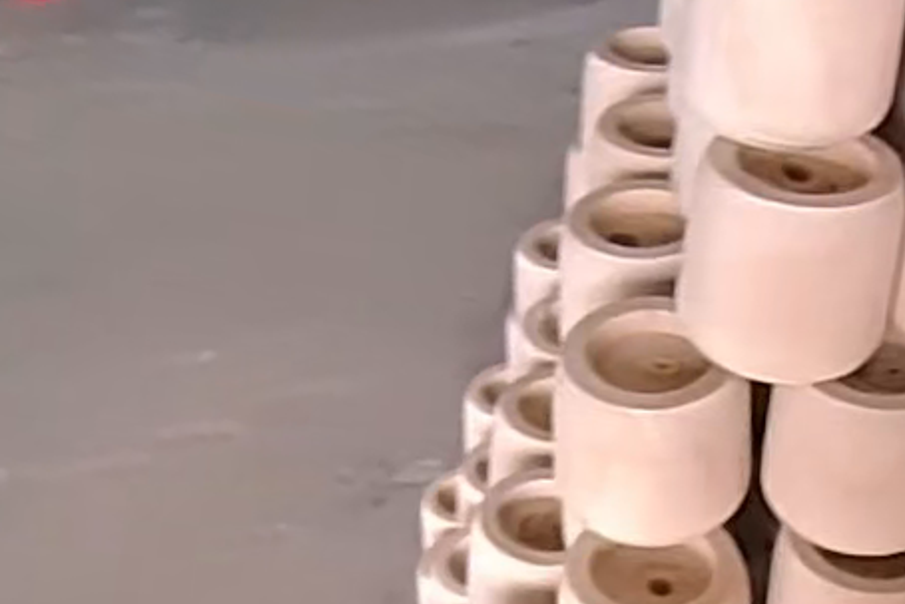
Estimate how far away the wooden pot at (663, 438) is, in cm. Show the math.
Endpoints: (651, 298), (651, 547)
Real size ≈ 17.2 cm
Size in the image = 547 - 298 = 249 px
Focal length ≈ 1300 px
Depth = focal length × real size / size in the image = 1300 × 17.2 / 249 = 89.8 cm
